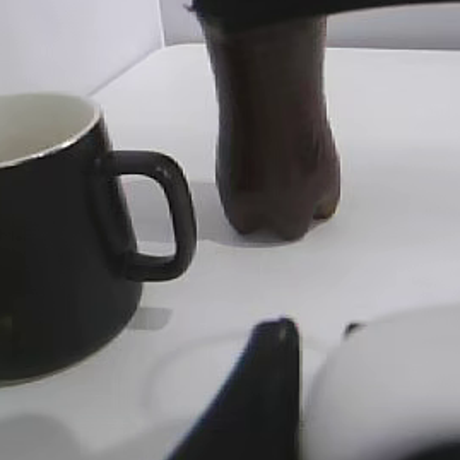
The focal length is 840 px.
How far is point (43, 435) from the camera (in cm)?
29.6
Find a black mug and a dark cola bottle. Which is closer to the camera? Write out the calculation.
Black mug: at (11, 230), depth ≈ 30.4 cm
Dark cola bottle: at (271, 129), depth ≈ 38.7 cm
Comparison: 30.4 < 38.7
Closer: black mug
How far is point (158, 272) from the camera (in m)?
0.34
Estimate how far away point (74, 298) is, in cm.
32.2
